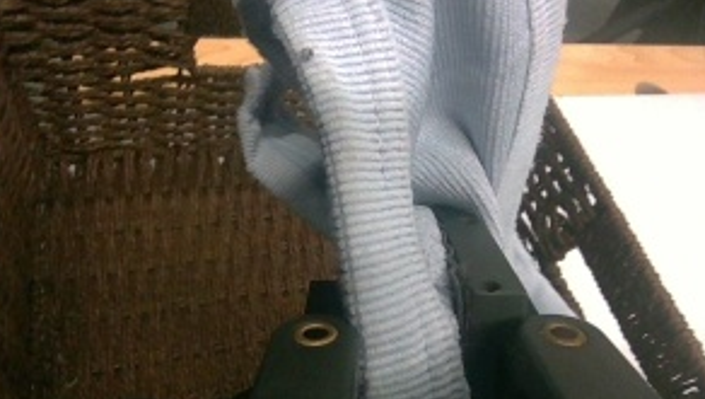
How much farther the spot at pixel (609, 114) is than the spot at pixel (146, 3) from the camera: 0.227 m.
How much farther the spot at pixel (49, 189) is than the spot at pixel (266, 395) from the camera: 0.239 m.
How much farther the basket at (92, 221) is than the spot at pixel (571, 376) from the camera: 0.233 m.
